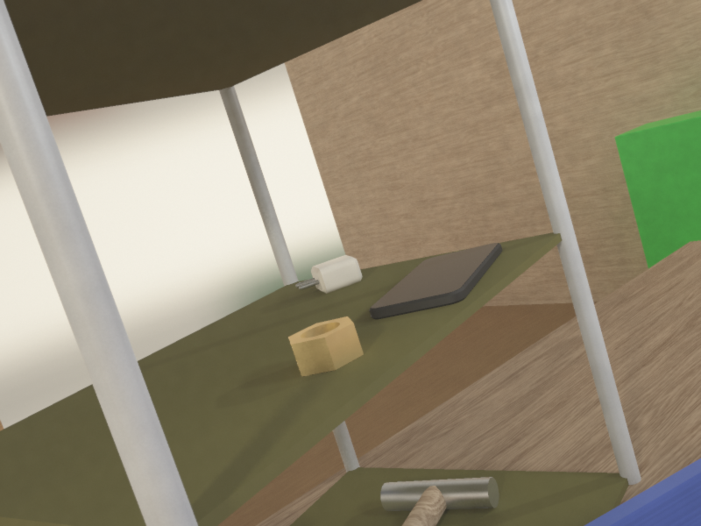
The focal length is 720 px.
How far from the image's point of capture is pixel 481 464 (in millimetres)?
755

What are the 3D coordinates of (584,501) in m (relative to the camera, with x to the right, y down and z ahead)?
(0.201, 0.204, 0.617)

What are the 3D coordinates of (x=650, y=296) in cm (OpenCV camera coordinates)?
(46.5, 5.2, 111.6)

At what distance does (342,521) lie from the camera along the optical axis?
0.714m

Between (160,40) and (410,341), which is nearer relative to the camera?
(410,341)

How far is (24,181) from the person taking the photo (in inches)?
9.34

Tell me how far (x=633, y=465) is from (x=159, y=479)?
1.640 ft

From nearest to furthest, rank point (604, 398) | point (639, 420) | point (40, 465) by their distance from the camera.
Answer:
point (40, 465)
point (604, 398)
point (639, 420)

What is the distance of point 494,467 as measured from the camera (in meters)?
0.738

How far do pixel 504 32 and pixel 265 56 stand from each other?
21.1 cm

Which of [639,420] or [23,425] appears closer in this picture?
[23,425]

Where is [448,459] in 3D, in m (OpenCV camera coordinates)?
(0.107, 0.215, 0.788)

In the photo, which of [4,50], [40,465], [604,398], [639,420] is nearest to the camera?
[4,50]

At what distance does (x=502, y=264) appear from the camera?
0.550m

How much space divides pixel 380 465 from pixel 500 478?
17.0 cm

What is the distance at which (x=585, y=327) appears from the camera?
611 millimetres

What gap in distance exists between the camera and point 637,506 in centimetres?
39.1

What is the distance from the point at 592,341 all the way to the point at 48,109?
485mm

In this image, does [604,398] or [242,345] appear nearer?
[242,345]

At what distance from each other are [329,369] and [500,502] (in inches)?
12.83

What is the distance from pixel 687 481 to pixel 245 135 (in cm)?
53.9

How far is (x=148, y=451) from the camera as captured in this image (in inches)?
9.91

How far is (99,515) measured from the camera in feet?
1.017
